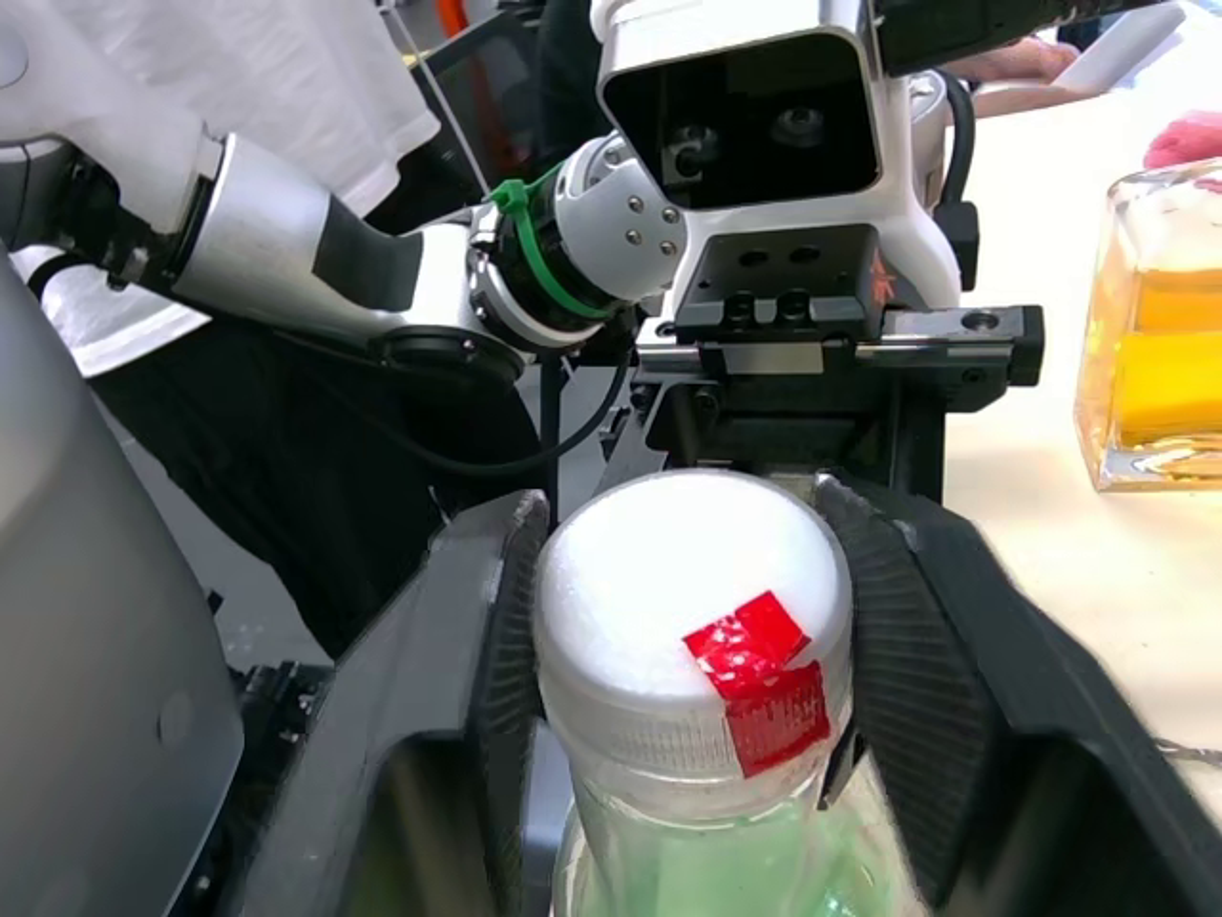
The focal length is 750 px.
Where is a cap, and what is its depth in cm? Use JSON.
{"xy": [694, 600], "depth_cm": 8.1}
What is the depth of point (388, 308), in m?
0.306
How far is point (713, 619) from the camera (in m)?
0.079
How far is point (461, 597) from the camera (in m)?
0.070
